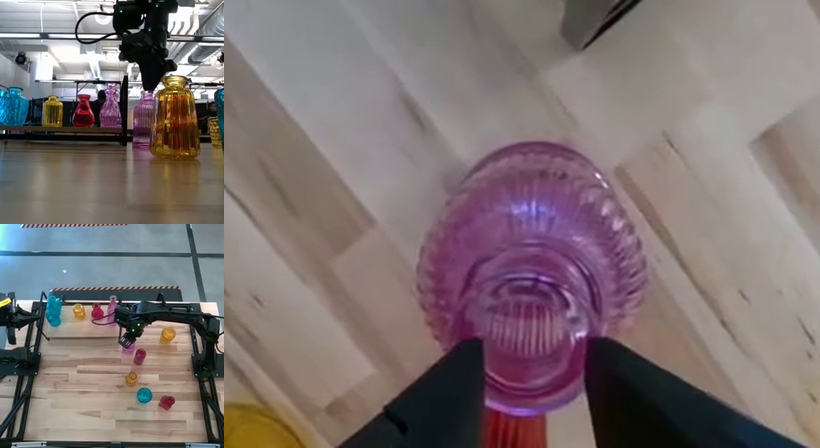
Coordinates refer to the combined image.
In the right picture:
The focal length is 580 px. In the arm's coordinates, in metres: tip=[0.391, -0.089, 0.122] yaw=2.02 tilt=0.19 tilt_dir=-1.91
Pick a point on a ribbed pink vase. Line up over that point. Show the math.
Ribbed pink vase: pixel (532, 277)
Where the gripper would land: (552, 337)
Gap right in the picture ≈ -0.005 m
Gap up in the picture ≈ 0.011 m
Picture right, in the arm's axes = (cos(yaw), sin(yaw)) = (cos(2.02), sin(2.02)) = (-0.434, 0.901)
Picture up, in the arm's axes = (-sin(yaw), cos(yaw)) = (-0.901, -0.434)
Move = gap right × picture right + gap up × picture up = -0.005 × (-0.434, 0.901) + 0.011 × (-0.901, -0.434) = (-0.008, -0.009) m
New position = tip + move = (0.391, -0.089) + (-0.008, -0.009) = (0.383, -0.098) m
Length of the move = √((-0.008)² + (-0.009)²) = 0.012 m
Already lined up (within 0.02 m)? 0.012 < 0.02, so yes
